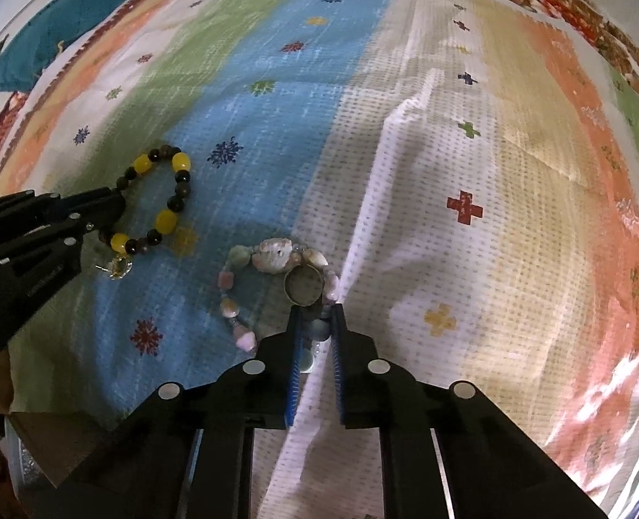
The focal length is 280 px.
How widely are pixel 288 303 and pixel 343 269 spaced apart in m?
0.030

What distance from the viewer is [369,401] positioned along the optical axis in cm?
6.9

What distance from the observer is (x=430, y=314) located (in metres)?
0.118

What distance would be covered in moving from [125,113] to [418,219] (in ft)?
0.829

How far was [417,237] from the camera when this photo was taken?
0.126 metres

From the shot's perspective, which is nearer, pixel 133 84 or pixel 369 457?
pixel 369 457

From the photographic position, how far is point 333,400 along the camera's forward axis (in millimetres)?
111

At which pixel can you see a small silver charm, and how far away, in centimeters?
(118, 266), 13.7 centimeters

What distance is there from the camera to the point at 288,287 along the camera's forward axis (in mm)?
124

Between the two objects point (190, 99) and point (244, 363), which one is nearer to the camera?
point (244, 363)

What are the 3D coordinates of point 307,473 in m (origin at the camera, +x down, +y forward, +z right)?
(0.102, 0.102, -0.006)

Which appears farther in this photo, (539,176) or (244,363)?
(539,176)

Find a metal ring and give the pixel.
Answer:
(304, 287)

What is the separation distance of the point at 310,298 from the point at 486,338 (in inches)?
3.49

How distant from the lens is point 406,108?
0.475ft

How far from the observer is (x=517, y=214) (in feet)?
0.406

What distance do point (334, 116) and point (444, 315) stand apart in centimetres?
12.6

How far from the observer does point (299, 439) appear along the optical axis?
4.21 inches

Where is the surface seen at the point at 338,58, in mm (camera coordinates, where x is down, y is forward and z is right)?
(-148, 164, 14)
